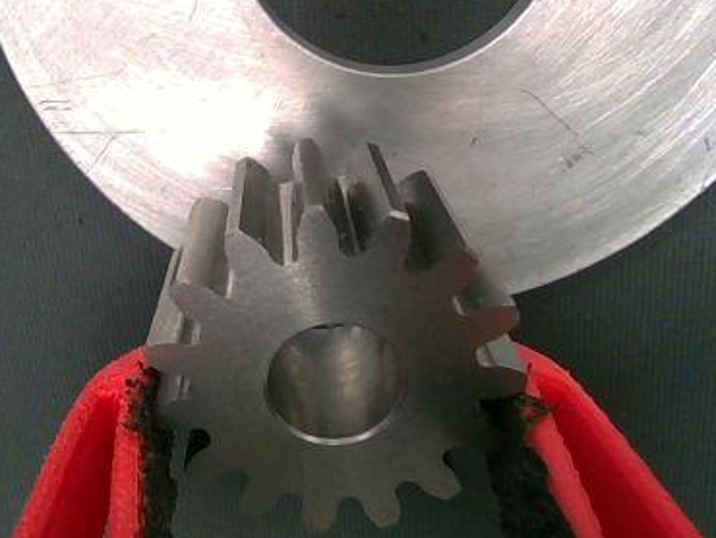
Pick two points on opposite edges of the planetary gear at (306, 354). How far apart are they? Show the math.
Real size ≈ 3.6 cm
Edge pixels: (196, 429), (468, 247)
Size in pixels = √((468 − 196)² + (429 − 247)²) = 327 px
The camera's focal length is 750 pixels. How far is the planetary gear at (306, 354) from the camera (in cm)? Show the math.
Depth = focal length × real size / size in pixels = 750 × 3.6 / 327 = 8.3 cm
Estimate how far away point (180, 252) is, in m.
0.09
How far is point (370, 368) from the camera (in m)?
0.09
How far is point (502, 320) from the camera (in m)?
0.08
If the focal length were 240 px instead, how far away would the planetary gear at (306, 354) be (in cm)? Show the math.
Depth = focal length × real size / size in pixels = 240 × 3.6 / 327 = 2.6 cm
